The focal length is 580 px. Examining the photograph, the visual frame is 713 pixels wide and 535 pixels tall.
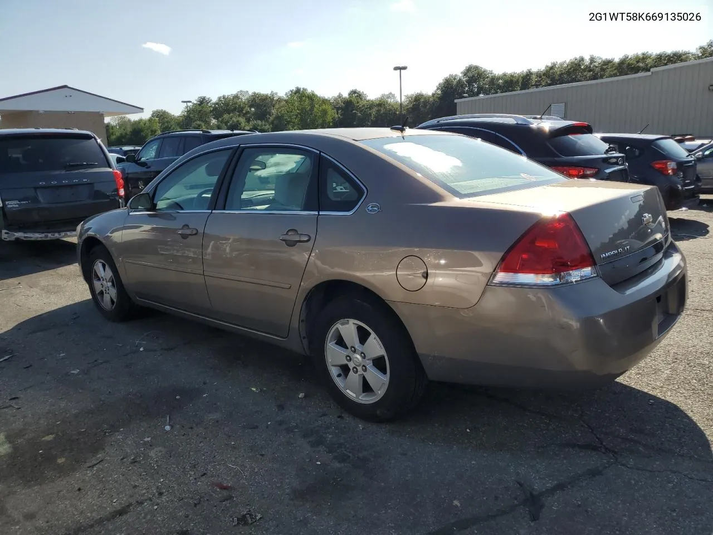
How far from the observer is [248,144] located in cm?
414

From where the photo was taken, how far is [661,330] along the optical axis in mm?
3045

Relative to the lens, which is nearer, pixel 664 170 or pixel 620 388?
pixel 620 388

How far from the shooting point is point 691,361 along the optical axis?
12.9 ft

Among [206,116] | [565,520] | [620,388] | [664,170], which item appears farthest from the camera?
[206,116]

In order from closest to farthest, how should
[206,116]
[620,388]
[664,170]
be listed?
[620,388] → [664,170] → [206,116]

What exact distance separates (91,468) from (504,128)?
613cm

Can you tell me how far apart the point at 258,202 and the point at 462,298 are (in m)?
1.73

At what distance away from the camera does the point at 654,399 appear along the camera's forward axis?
136 inches

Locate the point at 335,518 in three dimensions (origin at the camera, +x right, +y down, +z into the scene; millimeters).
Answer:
(-92, 1100, 2545)

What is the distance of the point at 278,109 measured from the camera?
2731 inches

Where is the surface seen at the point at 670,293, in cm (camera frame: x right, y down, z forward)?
(173, 15, 319)

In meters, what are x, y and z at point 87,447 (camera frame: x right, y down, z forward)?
(-1.50, 1.00, 3.23)

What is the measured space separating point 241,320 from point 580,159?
4.92 metres

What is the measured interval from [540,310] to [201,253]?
2.49 metres

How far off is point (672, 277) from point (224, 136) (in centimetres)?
943

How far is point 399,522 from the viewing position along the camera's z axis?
8.18ft

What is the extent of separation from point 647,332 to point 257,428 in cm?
217

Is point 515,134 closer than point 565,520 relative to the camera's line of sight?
No

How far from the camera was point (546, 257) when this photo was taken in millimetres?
2646

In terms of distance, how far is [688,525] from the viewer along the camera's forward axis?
2375mm

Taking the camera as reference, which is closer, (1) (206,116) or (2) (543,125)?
(2) (543,125)

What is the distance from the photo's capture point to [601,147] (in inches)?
295
